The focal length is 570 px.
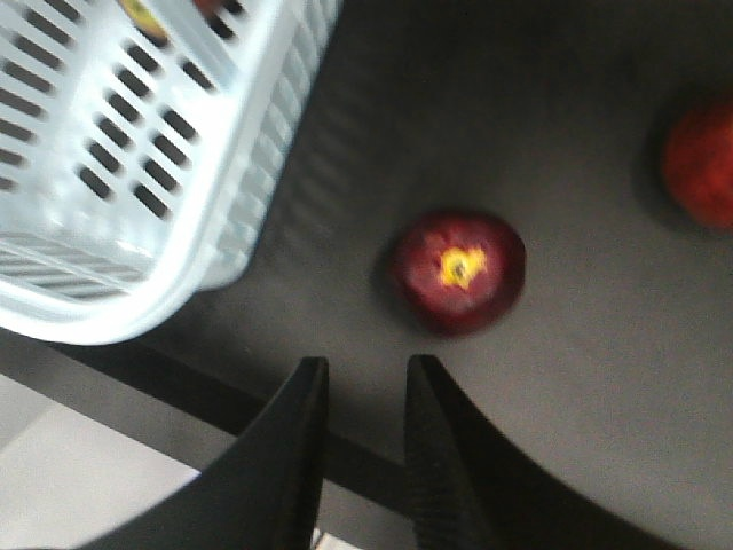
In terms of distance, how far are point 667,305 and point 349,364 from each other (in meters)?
0.193

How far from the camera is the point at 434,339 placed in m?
0.343

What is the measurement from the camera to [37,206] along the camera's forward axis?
358 mm

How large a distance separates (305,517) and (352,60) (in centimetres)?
32.5

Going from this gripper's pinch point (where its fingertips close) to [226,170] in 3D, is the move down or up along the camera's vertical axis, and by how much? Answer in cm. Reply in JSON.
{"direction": "up", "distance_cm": 6.6}

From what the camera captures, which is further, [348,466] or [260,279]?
[260,279]

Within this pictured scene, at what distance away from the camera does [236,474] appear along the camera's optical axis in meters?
0.075

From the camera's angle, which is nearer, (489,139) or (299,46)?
(299,46)

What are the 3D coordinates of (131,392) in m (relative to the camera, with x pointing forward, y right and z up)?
(0.293, -0.118, -0.068)

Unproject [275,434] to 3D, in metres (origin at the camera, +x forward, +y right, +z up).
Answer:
(0.096, -0.015, -0.030)

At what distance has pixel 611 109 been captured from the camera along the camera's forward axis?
14.13 inches

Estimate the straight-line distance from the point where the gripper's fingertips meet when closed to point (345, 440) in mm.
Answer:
230

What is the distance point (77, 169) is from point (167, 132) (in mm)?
64

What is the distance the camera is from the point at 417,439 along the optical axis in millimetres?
109

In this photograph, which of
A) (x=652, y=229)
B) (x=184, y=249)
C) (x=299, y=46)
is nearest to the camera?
(x=184, y=249)

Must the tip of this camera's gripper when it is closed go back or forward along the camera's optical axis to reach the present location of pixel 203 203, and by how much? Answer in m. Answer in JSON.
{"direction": "forward", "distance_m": 0.111}

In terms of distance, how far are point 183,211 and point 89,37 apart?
0.697ft

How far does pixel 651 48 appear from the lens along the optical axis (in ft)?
1.187

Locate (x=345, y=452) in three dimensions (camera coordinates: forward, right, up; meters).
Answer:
(0.324, -0.010, -0.110)

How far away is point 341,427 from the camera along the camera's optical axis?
340 millimetres

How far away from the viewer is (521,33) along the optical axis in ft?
1.202

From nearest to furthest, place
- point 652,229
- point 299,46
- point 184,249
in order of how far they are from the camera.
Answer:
point 184,249, point 299,46, point 652,229

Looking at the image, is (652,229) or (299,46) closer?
(299,46)

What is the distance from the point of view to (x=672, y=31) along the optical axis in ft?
1.190

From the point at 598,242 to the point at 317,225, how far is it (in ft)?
0.565

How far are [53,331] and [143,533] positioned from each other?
0.190 m

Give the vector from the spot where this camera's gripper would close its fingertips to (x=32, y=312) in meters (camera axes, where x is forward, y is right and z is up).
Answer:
(0.110, -0.132, 0.008)
